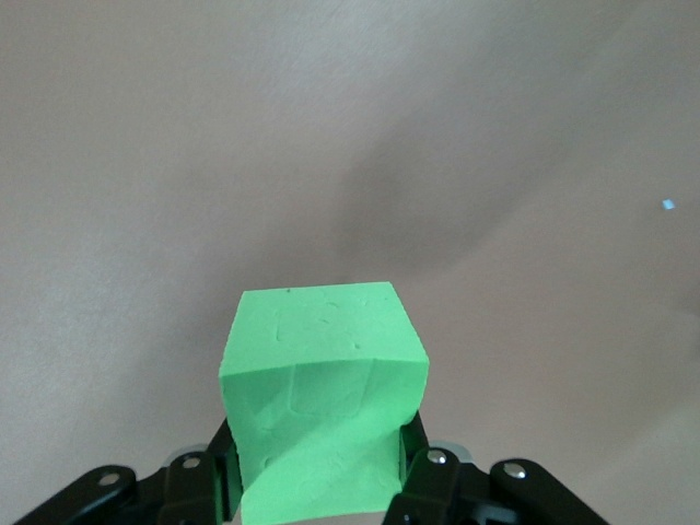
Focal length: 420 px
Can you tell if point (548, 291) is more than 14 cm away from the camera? Yes.
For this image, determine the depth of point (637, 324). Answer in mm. 290
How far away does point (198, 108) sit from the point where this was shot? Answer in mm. 222
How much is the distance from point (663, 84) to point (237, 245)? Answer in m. 0.261
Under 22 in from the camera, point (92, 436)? Yes.
